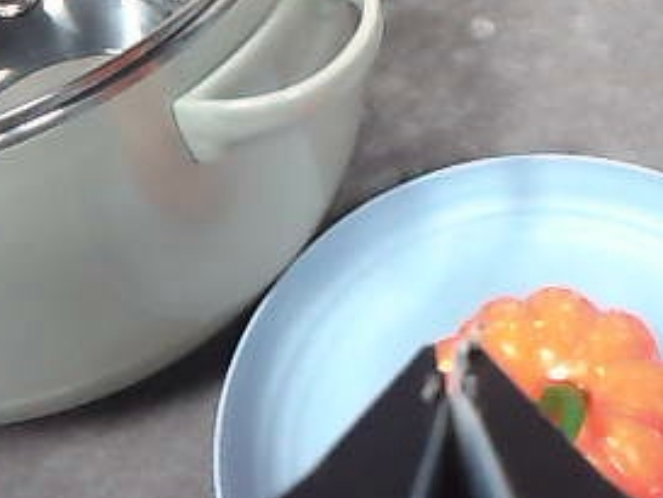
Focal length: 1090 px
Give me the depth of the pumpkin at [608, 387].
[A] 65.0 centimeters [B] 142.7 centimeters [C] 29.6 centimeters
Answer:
C
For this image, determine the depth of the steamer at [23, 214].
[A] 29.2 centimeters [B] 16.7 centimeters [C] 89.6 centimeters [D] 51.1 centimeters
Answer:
A
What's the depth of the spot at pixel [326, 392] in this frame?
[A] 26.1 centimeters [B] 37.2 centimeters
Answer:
B
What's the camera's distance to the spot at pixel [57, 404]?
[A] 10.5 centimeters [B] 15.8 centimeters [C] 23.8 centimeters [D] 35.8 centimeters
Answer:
D
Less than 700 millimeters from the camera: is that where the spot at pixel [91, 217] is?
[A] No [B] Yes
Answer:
B
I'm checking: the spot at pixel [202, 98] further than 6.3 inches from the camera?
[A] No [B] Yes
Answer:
B
